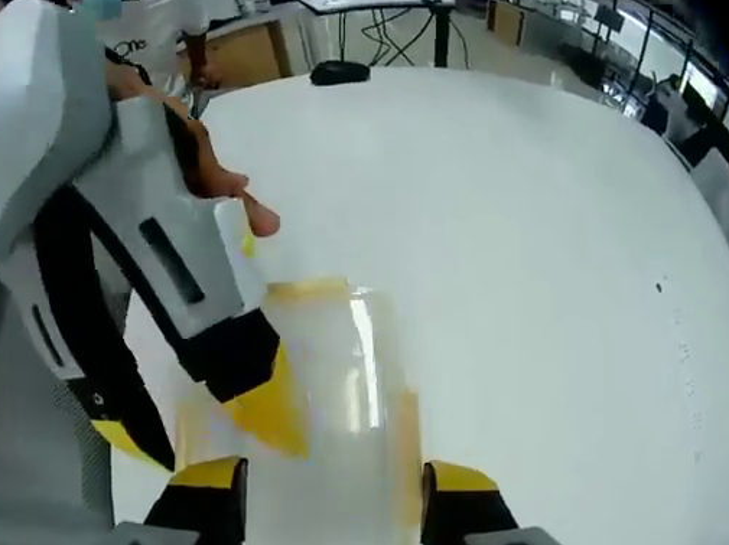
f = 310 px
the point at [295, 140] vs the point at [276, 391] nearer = point at [276, 391]
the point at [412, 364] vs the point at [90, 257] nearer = point at [90, 257]
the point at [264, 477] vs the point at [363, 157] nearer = point at [264, 477]
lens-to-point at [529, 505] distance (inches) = 5.8
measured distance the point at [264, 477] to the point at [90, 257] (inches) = 6.8
